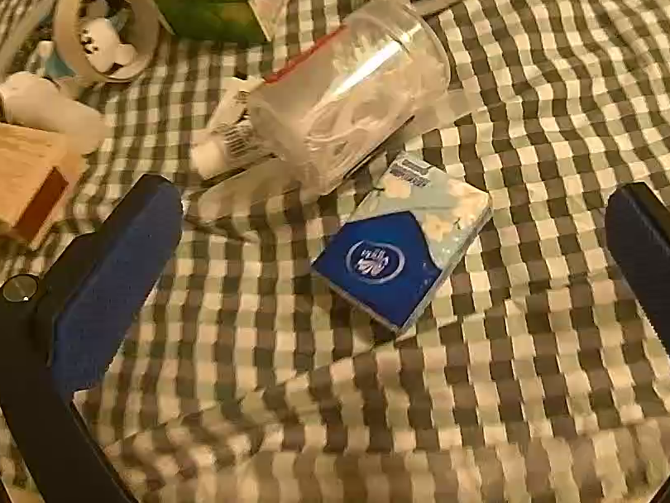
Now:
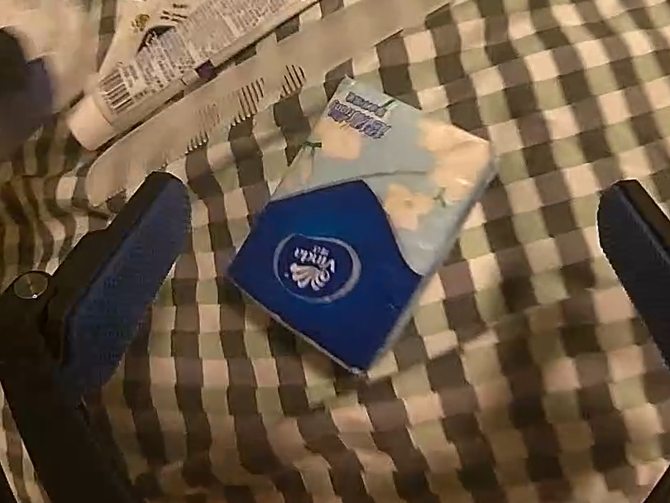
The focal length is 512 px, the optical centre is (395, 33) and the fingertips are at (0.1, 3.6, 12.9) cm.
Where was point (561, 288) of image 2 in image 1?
[528, 295]
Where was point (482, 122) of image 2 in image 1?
[486, 187]
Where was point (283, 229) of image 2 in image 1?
[355, 239]
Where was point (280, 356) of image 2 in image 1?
[337, 328]
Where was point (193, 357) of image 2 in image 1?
[270, 329]
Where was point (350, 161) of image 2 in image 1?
[403, 200]
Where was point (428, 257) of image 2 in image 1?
[447, 258]
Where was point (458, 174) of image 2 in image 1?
[469, 211]
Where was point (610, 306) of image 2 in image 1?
[559, 300]
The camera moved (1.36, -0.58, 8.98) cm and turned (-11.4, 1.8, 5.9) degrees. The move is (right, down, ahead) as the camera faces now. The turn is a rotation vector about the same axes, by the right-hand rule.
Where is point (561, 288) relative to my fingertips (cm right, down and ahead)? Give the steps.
Match in image 1: (528, 295)
Lens distortion: large, but it mostly cancels out here
Without the rotation = (528, 295) rotated by (11.4, -1.8, -5.9) degrees = (521, 163)
Shift in y = 163 − 288 = -125 px
Pixels from centre = 163 − 33 = 130 px
Depth = (focal length × move down − pixels from centre × move ahead) ÷ shift = (512 × (-0.58) − 130 × 8.98) ÷ (-125) = (-296.96 − 1167.4) ÷ (-125) = -1464.36 ÷ (-125) = 11.7 cm
Right of the camera ≈ 4.4 cm
Down from the camera ≈ 6.6 cm
Offset = (right, down, depth) − fingertips = (4.4, 6.6, 11.7) − (0.1, 3.6, 12.9) = (4.3, 3.0, -1.2) cm
If I closed now, would that point be between the fingertips? no
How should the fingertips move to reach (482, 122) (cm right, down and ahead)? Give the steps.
Match in image 1: (486, 187)
Lens distortion: too large to triangulate
Depth ≈ 15.5 cm
Right of the camera = (x − centre x) × depth ÷ focal length = (482 − 395) × 15.5 ÷ 512 = 2.6 cm
Down from the camera = (y − centre y) × depth ÷ focal length = (122 − 33) × 15.5 ÷ 512 = 2.7 cm
Offset = (right, down, depth) − fingertips = (2.6, 2.7, 15.5) − (0.1, 3.6, 12.9) = (2.5, -0.9, 2.6) cm
If I closed now, would that point be between the fingertips? no
